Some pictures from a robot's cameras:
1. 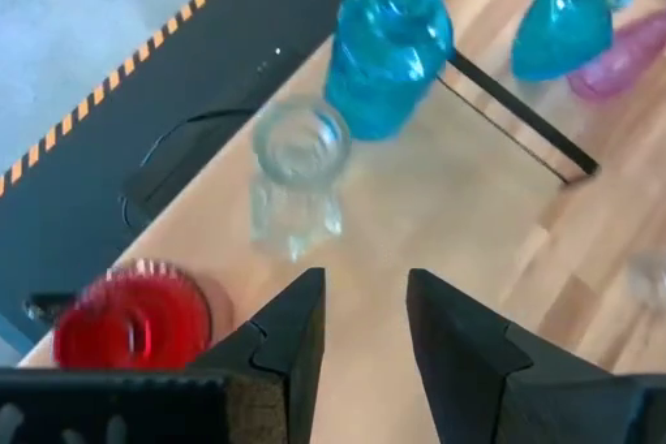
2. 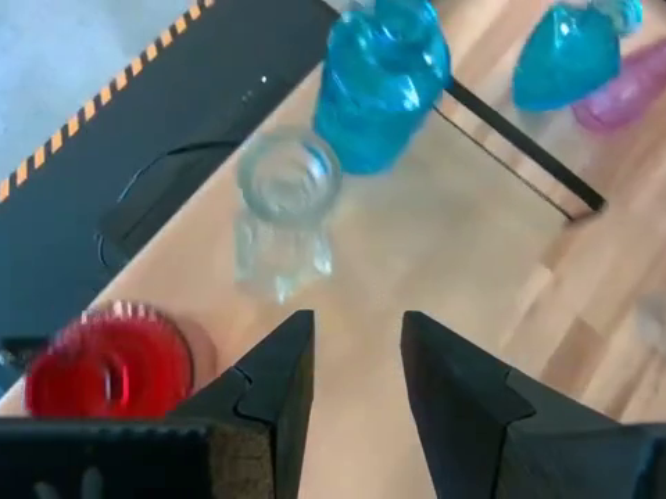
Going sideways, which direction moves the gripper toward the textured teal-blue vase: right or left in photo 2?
Right

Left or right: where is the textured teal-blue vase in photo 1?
Right

